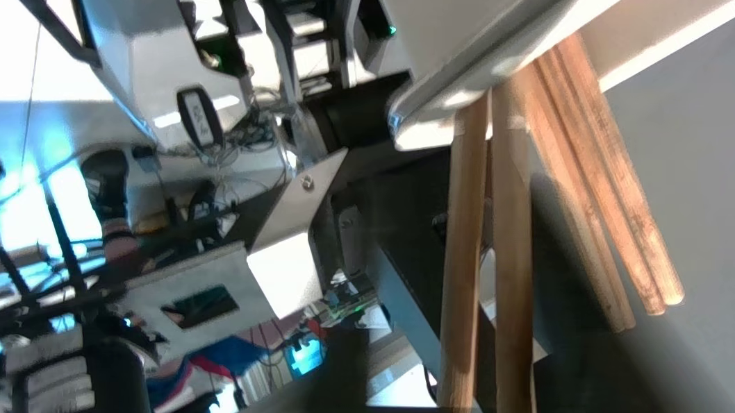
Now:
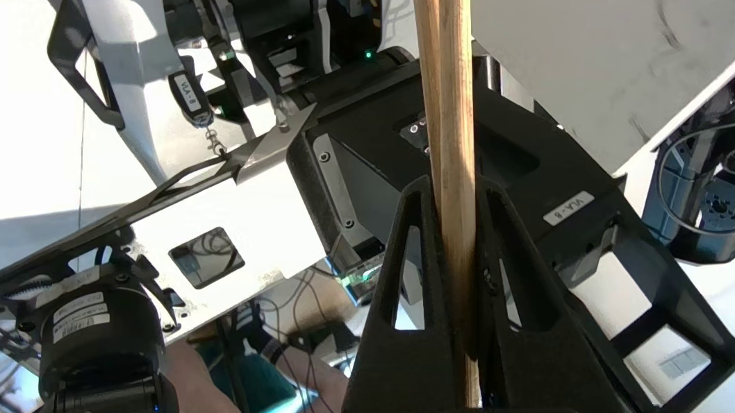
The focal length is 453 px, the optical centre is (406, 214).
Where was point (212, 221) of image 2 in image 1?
[214, 280]
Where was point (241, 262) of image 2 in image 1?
[235, 307]
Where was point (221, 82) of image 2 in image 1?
[224, 28]
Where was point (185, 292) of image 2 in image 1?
[171, 333]
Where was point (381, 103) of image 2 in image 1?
[420, 176]
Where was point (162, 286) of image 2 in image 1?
[148, 333]
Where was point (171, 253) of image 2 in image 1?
[163, 307]
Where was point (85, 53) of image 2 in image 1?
out of view
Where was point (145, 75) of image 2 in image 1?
[136, 27]
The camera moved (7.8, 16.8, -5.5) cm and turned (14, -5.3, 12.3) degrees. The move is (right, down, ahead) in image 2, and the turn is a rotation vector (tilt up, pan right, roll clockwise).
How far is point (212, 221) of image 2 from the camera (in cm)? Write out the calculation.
Match in image 1: (214, 280)
Lens distortion: small
Without the rotation = (214, 280) rotated by (-14, 5.3, -12.3) degrees = (280, 433)
Parallax in y = 433 - 221 = 212 px
Pixels from centre = 433 - 214 = 219 px
Depth = (focal length * move down - pixels from centre * move ahead) / parallax = (453 * 16.8 - 219 * (-5.5)) / 212 = (7610.4 - (-1204.5)) / 212 = 8814.9 / 212 = 41.6 cm
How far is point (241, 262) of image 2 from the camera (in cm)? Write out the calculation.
Match in image 1: (235, 307)
Lens distortion: small
Without the rotation = (235, 307) rotated by (-14, 5.3, -12.3) degrees = (305, 459)
Parallax in y = 459 - 262 = 197 px
Pixels from centre = 459 - 214 = 245 px
Depth = (focal length * move down - pixels from centre * move ahead) / parallax = (453 * 16.8 - 245 * (-5.5)) / 197 = (7610.4 - (-1347.5)) / 197 = 8957.9 / 197 = 45.5 cm
